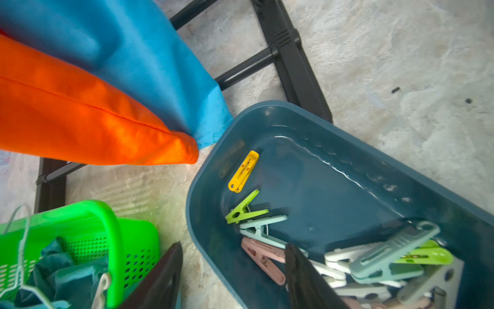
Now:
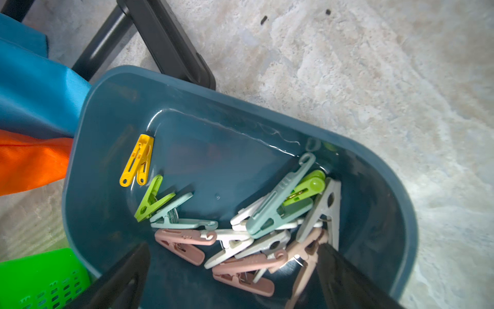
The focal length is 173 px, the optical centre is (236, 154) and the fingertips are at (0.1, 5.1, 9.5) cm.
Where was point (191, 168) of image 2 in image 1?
[289, 193]
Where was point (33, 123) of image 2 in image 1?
[173, 116]
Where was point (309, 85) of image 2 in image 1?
[434, 158]
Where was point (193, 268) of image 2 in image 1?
[274, 285]
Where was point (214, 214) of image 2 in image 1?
[304, 242]
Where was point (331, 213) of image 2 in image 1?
[447, 287]
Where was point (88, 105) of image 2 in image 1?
[238, 121]
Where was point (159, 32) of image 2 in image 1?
[305, 78]
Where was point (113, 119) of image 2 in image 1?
[242, 134]
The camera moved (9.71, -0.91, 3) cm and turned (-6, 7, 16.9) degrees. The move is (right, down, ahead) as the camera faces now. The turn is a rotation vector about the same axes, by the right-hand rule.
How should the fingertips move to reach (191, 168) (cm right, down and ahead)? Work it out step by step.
In image 1: (289, 193)
Lens distortion: small
Without the rotation = (289, 193) rotated by (6, -7, -16.9) degrees = (272, 160)
Parallax in x = 272 − 191 = 81 px
Pixels from centre = 272 − 236 = 36 px
Depth = (focal length × move right − pixels from centre × move ahead) / parallax = (173 × 9.71 − 36 × 3) / 81 = (1679.83 − 108) / 81 = 1571.83 / 81 = 19.4 cm
Right of the camera ≈ -5.0 cm
Down from the camera ≈ 1.4 cm
Offset = (right, down, depth) − fingertips = (-5.0, 1.4, 19.4) − (0.1, 5.1, 9.5) = (-5.1, -3.7, 9.9) cm
Would the fingertips close on that exact spot? no
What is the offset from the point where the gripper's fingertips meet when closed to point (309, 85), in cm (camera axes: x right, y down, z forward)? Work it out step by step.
In image 1: (434, 158)
Lens distortion: small
Without the rotation = (434, 158) rotated by (6, -7, -16.9) degrees = (385, 91)
Parallax in x = 385 − 309 = 76 px
Pixels from centre = 385 − 236 = 149 px
Depth = (focal length × move right − pixels from centre × move ahead) / parallax = (173 × 9.71 − 149 × 3) / 76 = (1679.83 − 447) / 76 = 1232.83 / 76 = 16.2 cm
Right of the camera ≈ 6.8 cm
Down from the camera ≈ -6.1 cm
Offset = (right, down, depth) − fingertips = (6.8, -6.1, 16.2) − (0.1, 5.1, 9.5) = (6.7, -11.2, 6.7) cm
Would the fingertips close on that exact spot? no
